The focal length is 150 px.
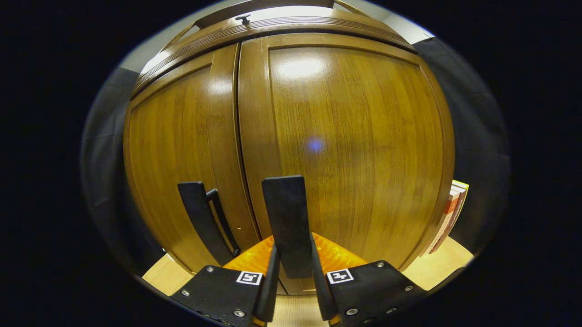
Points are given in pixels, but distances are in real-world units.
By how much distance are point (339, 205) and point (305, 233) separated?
0.06m

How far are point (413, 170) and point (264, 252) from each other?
192 millimetres

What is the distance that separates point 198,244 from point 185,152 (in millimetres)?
165

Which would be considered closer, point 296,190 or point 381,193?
point 296,190

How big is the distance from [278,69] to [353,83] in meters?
0.08

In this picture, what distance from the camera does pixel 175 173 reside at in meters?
0.14

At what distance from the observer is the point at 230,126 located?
0.417 ft

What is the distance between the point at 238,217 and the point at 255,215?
21 millimetres

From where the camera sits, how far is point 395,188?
140mm

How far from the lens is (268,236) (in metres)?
0.15

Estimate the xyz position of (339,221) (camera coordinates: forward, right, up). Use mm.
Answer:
(150, 54, -71)

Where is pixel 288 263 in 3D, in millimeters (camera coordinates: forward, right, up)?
(111, -3, -106)

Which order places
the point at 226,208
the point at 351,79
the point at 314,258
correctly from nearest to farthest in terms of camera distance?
the point at 314,258 < the point at 351,79 < the point at 226,208

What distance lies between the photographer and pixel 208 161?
136mm

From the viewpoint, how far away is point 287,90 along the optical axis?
12.2cm

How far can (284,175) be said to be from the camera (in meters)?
0.14

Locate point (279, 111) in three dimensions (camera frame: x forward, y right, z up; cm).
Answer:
(12.7, -1.2, 5.8)

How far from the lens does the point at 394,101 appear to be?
0.12 metres

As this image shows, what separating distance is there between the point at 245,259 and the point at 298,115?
0.15 meters

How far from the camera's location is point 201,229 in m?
0.11

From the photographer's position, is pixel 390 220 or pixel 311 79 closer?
pixel 311 79

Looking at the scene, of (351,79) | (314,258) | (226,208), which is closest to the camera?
(314,258)

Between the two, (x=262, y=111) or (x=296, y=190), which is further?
(x=262, y=111)
